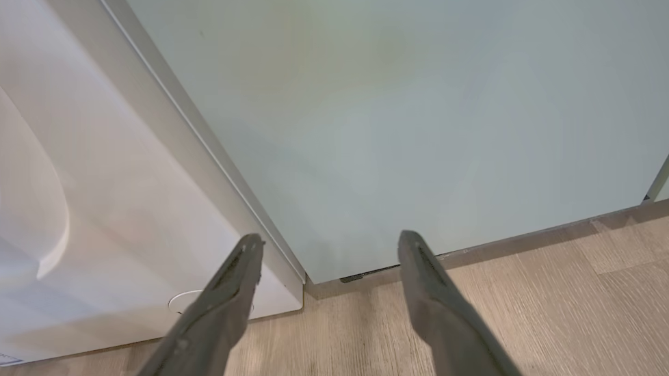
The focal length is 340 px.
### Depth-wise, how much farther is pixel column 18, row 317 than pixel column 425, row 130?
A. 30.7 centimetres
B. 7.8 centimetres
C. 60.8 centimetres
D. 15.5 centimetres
D

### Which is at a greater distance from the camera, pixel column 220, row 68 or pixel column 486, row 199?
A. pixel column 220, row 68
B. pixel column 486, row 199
B

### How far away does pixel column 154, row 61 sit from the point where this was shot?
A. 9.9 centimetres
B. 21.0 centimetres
B

